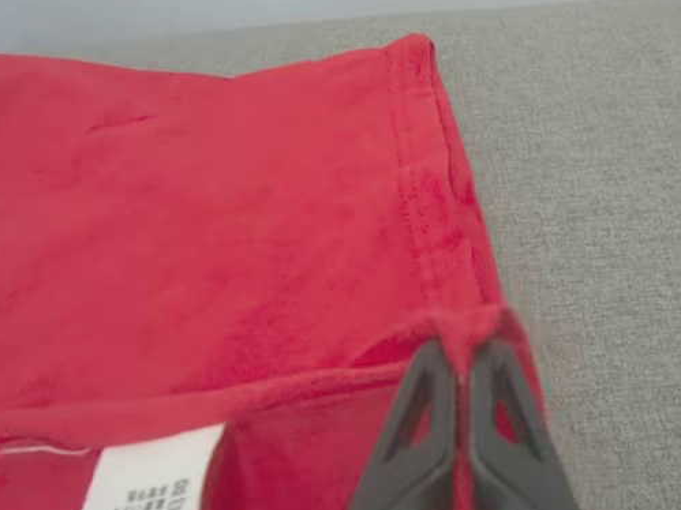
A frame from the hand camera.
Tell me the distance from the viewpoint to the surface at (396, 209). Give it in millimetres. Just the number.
222
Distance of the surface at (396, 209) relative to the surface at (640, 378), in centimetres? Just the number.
9.6
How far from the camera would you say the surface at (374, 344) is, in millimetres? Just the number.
175
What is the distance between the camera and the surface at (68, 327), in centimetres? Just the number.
21.3
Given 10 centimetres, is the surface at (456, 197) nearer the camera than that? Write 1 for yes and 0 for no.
0
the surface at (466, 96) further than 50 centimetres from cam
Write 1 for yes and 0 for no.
0
